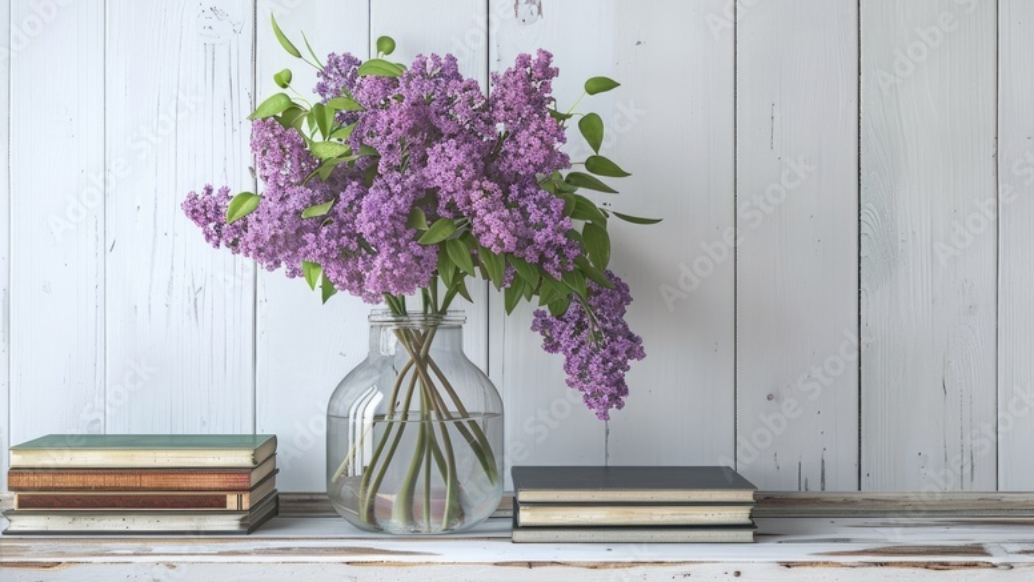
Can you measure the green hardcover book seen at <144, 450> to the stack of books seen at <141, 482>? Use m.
~0.027 m
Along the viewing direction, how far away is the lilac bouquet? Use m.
~1.114 m
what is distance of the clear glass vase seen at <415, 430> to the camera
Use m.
~1.170 m
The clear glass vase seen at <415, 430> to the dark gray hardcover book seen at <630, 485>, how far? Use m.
~0.190 m
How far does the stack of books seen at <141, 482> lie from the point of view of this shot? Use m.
~1.181 m
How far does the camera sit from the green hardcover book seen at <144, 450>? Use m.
~1.181 m
